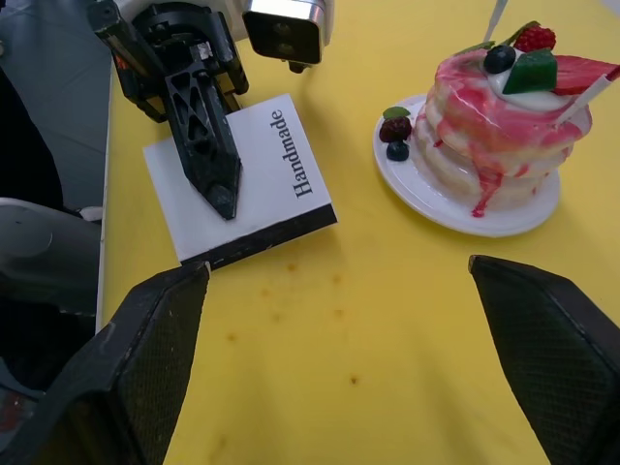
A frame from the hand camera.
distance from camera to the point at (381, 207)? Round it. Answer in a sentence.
It's roughly 0.24 metres from the lens.
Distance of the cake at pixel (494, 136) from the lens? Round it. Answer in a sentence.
I'd estimate 0.19 metres.
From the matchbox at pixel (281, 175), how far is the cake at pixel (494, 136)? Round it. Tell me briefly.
Approximately 0.11 metres.
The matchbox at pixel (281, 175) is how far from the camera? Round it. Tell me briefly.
Somewhere near 0.19 metres.
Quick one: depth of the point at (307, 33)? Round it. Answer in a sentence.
The camera is 0.20 metres from the point at (307, 33).
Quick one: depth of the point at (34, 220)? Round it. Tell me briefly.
0.36 metres, roughly.
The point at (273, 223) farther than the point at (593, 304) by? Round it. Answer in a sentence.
The point at (273, 223) is 0.12 metres farther back.
